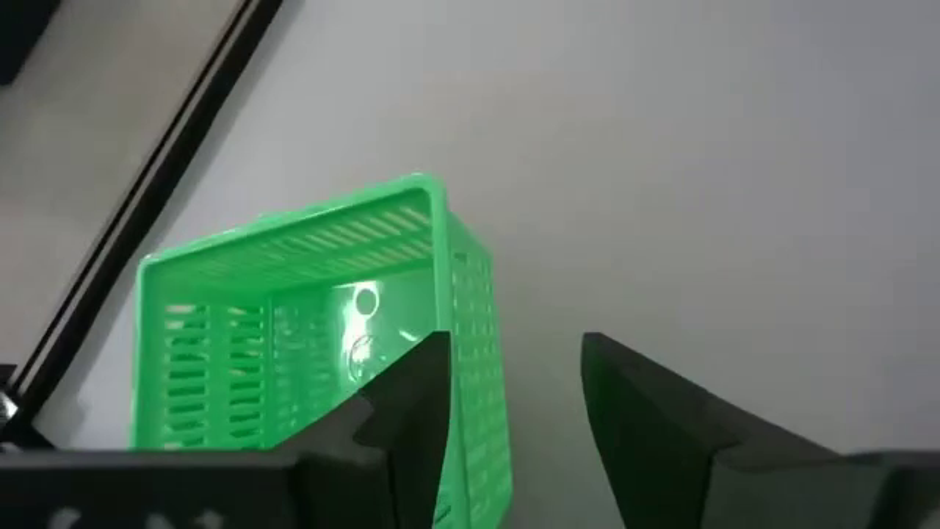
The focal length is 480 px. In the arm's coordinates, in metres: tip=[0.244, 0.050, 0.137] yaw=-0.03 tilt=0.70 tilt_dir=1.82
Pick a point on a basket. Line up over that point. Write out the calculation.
Basket: pixel (288, 303)
Spot straight below the gripper: (561, 393)
Offset right in the picture ~ -0.145 m
Offset up in the picture ~ 0.049 m
Picture right, in the arm's axes = (cos(yaw), sin(yaw)) = (cos(-0.03), sin(-0.03)) = (1.000, -0.030)
Picture up, in the arm's axes = (-sin(yaw), cos(yaw)) = (0.030, 1.000)
Move = offset right * picture right + offset up * picture up = -0.145 * (1.000, -0.030) + 0.049 * (0.030, 1.000) = (-0.144, 0.053) m
Target = tip + move = (0.244, 0.050) + (-0.144, 0.053) = (0.100, 0.103) m
Distance to move = sqrt((-0.144)**2 + 0.053**2) = 0.153 m
Lined up to begin with (within 0.02 m)? 0.153 >= 0.02, so no
